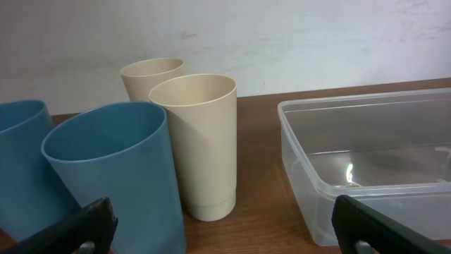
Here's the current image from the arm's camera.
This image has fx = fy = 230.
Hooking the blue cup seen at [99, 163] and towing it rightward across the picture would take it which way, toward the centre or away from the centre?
Toward the centre
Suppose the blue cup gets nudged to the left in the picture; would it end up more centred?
No
